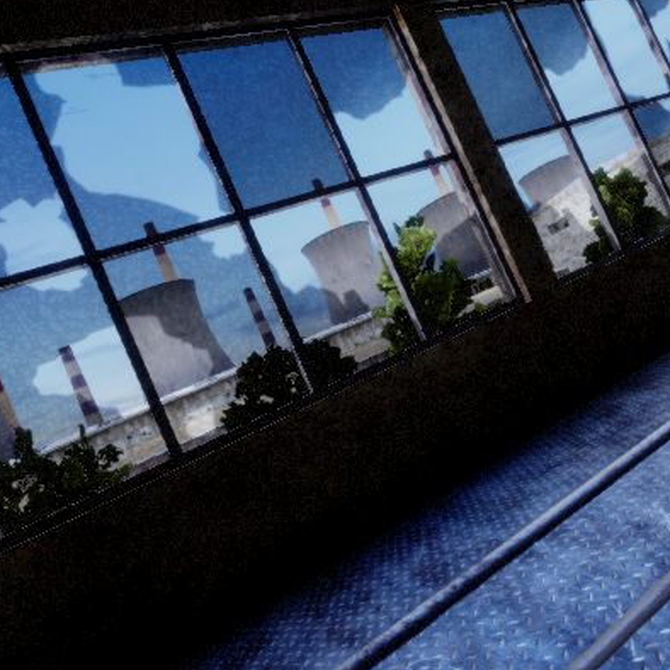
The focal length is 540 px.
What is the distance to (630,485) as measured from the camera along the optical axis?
249cm

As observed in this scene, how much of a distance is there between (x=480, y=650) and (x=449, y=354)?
222cm

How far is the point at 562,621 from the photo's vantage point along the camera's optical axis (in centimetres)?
180

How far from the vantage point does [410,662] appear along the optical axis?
2.00 meters

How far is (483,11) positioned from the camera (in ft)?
16.2

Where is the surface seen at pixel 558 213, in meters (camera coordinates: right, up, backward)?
(23.47, 12.78, -54.17)

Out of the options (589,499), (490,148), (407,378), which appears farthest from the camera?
(490,148)

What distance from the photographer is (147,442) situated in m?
27.9

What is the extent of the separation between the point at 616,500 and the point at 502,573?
0.65 meters

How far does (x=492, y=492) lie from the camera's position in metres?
3.25

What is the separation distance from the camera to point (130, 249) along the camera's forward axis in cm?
336

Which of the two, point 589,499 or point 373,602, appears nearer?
point 589,499

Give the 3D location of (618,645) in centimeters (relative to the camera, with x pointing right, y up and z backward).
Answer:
(54, -58, -100)

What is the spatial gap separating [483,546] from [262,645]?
3.83 feet

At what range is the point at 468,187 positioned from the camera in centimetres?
426

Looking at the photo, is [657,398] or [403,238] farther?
[403,238]

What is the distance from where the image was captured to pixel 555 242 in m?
56.0

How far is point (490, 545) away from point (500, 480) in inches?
33.3

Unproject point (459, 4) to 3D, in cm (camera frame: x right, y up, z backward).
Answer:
(112, 292, -461)

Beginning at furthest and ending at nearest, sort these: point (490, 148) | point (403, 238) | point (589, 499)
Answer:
point (403, 238), point (490, 148), point (589, 499)

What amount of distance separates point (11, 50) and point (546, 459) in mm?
4067

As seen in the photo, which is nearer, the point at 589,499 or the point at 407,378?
the point at 589,499

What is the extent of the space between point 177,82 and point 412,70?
186 cm
